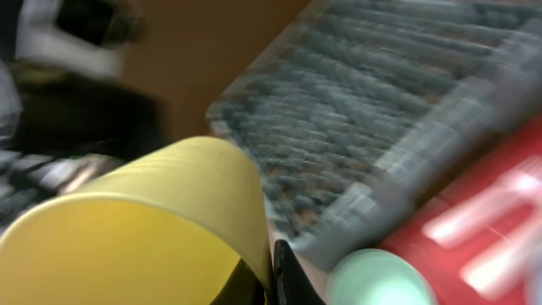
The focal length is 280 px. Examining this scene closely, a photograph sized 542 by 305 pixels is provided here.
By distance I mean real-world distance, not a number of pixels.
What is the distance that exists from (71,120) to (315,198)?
0.390 m

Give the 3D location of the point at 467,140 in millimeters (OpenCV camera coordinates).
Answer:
(272, -16, 372)

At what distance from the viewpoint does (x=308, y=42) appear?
0.690 metres

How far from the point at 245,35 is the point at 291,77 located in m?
0.197

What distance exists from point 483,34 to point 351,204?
362 millimetres

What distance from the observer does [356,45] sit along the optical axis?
0.603 meters

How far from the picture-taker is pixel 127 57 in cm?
71.6

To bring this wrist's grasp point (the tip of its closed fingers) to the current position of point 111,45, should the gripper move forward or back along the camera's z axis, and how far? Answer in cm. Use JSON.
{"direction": "forward", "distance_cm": 11.3}

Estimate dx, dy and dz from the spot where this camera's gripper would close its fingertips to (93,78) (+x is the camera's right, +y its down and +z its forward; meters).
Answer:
(-0.130, -0.089, 0.107)

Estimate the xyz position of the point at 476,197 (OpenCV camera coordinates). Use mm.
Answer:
(266, 59, 348)

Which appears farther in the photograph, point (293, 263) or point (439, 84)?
point (439, 84)

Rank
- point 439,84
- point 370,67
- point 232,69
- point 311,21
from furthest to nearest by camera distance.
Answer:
1. point 232,69
2. point 311,21
3. point 370,67
4. point 439,84

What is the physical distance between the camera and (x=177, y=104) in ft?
2.694

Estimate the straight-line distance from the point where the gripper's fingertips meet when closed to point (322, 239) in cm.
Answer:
28.8

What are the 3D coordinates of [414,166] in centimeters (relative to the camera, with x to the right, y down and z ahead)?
(19.4, 2.0, 36.4)

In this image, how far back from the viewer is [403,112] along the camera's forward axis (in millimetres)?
468

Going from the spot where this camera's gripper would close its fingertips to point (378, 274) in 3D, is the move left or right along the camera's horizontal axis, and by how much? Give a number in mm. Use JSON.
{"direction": "right", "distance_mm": 145}

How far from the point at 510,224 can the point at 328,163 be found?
0.268 metres

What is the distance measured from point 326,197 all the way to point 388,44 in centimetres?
33.6

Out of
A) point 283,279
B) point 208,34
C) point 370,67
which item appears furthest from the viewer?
point 208,34

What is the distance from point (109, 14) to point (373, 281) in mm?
406

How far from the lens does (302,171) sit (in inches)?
21.35

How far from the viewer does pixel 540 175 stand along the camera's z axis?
1.049ft

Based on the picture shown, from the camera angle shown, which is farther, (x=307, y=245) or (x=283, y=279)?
(x=307, y=245)

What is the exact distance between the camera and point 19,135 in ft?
0.589

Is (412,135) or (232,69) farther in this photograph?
(232,69)

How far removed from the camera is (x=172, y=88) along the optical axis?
790 mm
